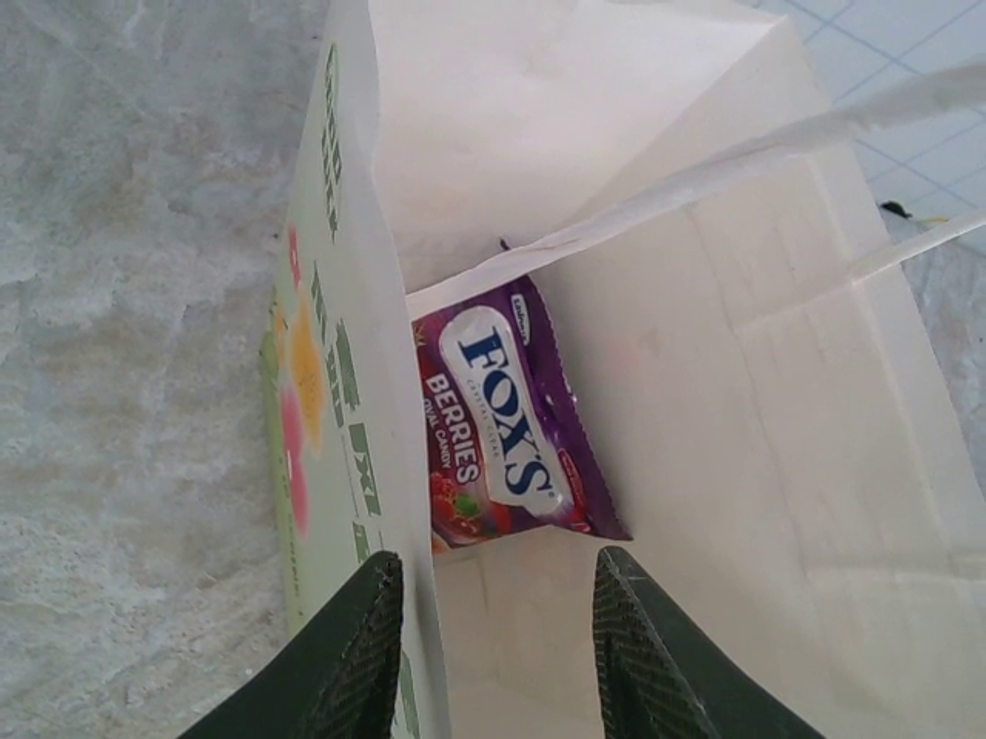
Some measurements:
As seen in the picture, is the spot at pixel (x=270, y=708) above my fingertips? no
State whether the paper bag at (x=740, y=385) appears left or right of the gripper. right
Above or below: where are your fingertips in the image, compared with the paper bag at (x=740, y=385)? below
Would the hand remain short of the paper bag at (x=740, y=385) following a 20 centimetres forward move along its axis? no
